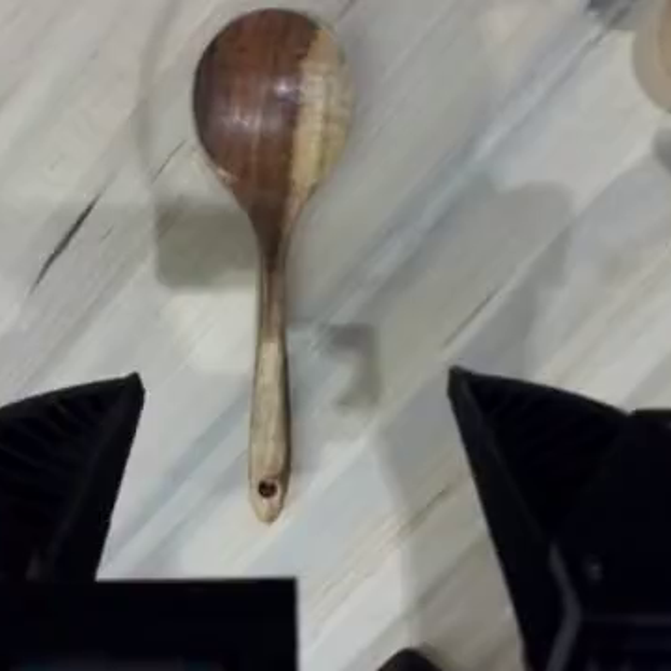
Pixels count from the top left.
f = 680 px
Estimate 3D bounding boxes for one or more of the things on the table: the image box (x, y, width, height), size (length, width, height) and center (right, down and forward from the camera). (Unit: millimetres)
1. wooden spoon: [194, 9, 156, 513], [234, 65, 24], [-21, -23, 316] mm

